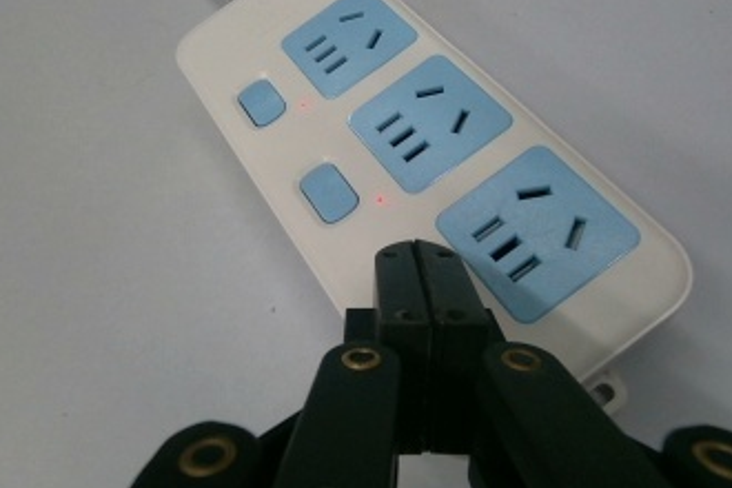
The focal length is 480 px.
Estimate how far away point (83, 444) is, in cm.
15.3
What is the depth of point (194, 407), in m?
0.148
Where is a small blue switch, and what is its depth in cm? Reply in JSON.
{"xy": [329, 194], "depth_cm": 13.0}
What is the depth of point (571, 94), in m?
0.157
